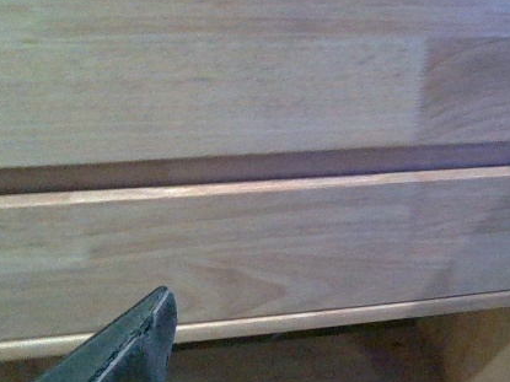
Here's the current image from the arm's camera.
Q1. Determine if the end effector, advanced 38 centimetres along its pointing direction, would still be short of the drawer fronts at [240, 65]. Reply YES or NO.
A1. NO

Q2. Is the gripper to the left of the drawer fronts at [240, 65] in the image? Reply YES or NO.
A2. NO

